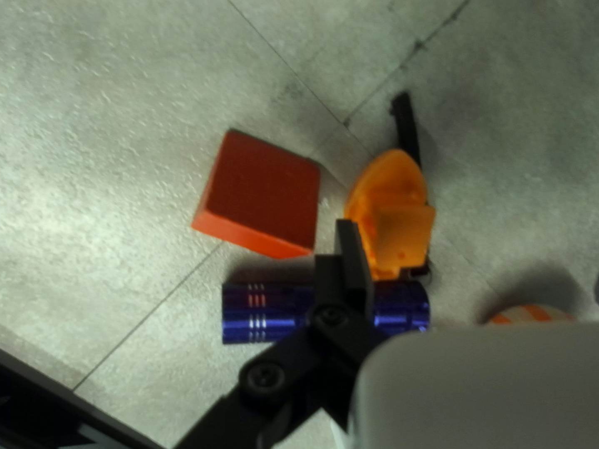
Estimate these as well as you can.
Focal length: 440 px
Input: What's the straight distance from the blue cylinder near (265, 316) over to the orange toy near (393, 221)? A rough figure will do.
Output: roughly 6 cm
Input: What's the straight distance from the red block near (256, 191) over to the spot at pixel (213, 116)? A rough figure will do.
Output: roughly 4 cm
Input: What's the straight distance from the spot at pixel (293, 281) over to the spot at pixel (204, 144)? A rough figure will do.
Output: roughly 7 cm
Input: What's the straight distance from the spot at pixel (302, 353) over to the spot at pixel (513, 308)? A rough figure will do.
Output: roughly 15 cm
